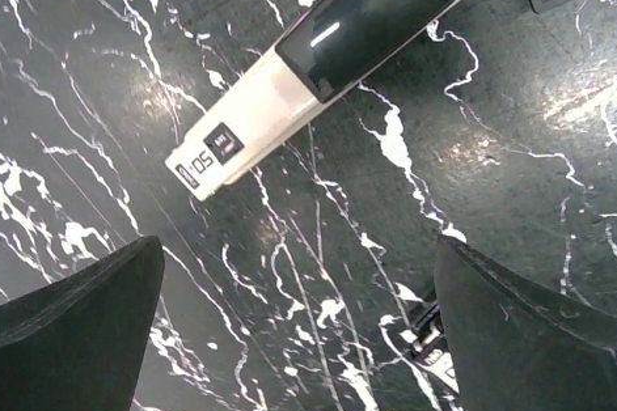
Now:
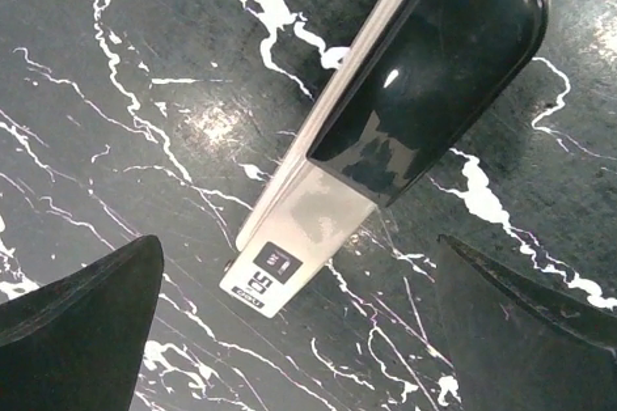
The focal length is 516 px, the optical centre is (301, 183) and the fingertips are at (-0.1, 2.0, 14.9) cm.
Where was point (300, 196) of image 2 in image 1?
[260, 86]
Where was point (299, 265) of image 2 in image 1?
[241, 148]
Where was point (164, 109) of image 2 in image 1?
[155, 5]
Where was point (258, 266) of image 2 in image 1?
[206, 145]
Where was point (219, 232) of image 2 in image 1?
[171, 128]
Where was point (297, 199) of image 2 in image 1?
[257, 88]
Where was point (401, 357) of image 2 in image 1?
[297, 276]
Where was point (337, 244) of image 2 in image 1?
[275, 139]
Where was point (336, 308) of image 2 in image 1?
[253, 219]
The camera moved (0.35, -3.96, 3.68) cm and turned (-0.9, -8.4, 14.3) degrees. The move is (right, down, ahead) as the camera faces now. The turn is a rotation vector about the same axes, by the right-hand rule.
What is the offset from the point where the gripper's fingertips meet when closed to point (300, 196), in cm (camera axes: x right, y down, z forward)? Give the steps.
Same point in image 1: (260, 86)
Lens distortion: small
Without the rotation = (260, 86) rotated by (0.9, 8.4, -14.3) degrees = (311, 82)
Parallax in y = 82 - 196 = -114 px
Pixels from centre = 82 - 183 = -101 px
Depth = (focal length × move down - pixels from centre × move ahead) / parallax = (516 × (-3.96) - (-101) × 3.68) / (-114) = (-2043.36 - (-371.68)) / (-114) = -1671.68 / (-114) = 14.7 cm
Right of the camera = (x - centre x) × depth / focal length = (300 - 301) × 14.7 / 516 = 0.0 cm
Down from the camera = (y - centre y) × depth / focal length = (196 - 183) × 14.7 / 516 = 0.4 cm
From the fingertips = (right, down, depth) - fingertips = (0.0, 0.4, 14.7) - (-0.1, 2.0, 14.9) = (0.1, -1.6, -0.2) cm
Would closing now pinch that exact spot? maybe
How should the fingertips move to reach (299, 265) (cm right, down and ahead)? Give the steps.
Same point in image 1: (241, 148)
Lens distortion: small
Without the rotation = (241, 148) rotated by (0.9, 8.4, -14.3) degrees = (308, 147)
Parallax in y = 147 - 265 = -118 px
Pixels from centre = 147 - 183 = -36 px
Depth = (focal length × move down - pixels from centre × move ahead) / parallax = (516 × (-3.96) - (-36) × 3.68) / (-118) = (-2043.36 - (-132.48)) / (-118) = -1910.88 / (-118) = 16.2 cm
Right of the camera = (x - centre x) × depth / focal length = (299 - 301) × 16.2 / 516 = -0.1 cm
Down from the camera = (y - centre y) × depth / focal length = (265 - 183) × 16.2 / 516 = 2.6 cm
From the fingertips = (right, down, depth) - fingertips = (-0.1, 2.6, 16.2) - (-0.1, 2.0, 14.9) = (0.0, 0.6, 1.3) cm
Would closing now pinch that exact spot? maybe
